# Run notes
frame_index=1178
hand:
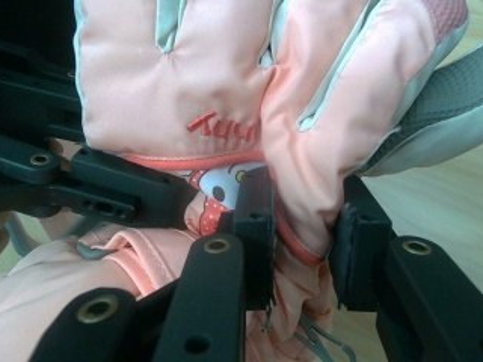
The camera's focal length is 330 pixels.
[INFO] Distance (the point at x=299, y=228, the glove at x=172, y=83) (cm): 5.2
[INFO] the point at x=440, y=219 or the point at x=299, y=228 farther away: point at x=440, y=219
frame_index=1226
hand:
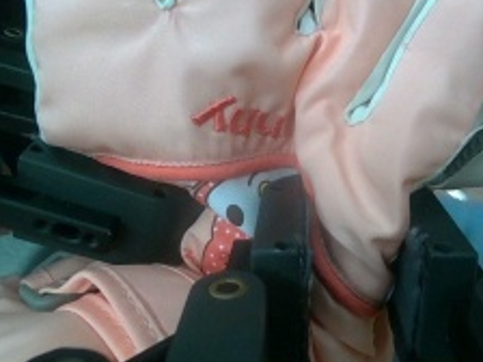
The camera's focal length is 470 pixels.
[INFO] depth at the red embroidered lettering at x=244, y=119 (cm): 9.4
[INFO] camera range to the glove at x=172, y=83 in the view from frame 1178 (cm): 9.0
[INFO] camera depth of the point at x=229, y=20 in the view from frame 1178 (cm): 8.4
